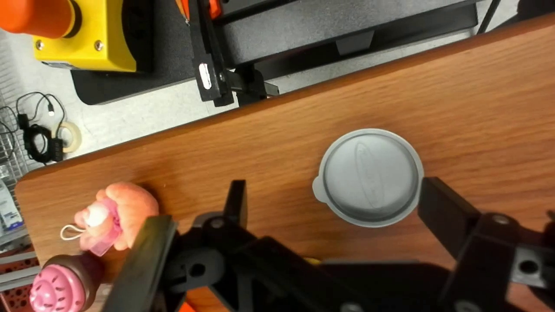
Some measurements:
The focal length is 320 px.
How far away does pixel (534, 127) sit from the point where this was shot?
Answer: 183 mm
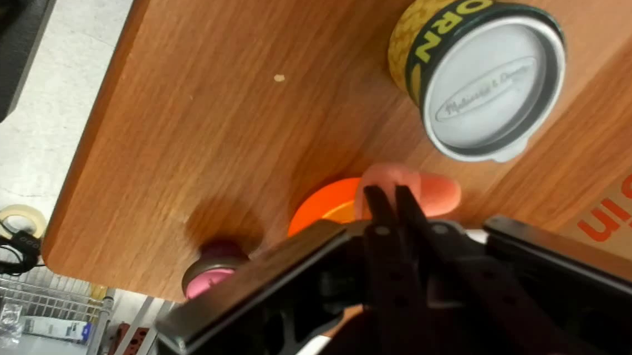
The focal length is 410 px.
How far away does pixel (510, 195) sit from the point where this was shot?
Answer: 295 mm
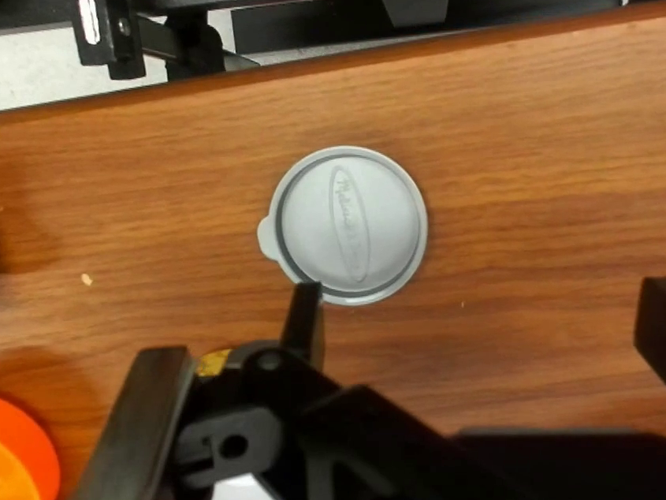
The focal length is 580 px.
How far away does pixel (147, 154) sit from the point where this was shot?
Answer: 249 mm
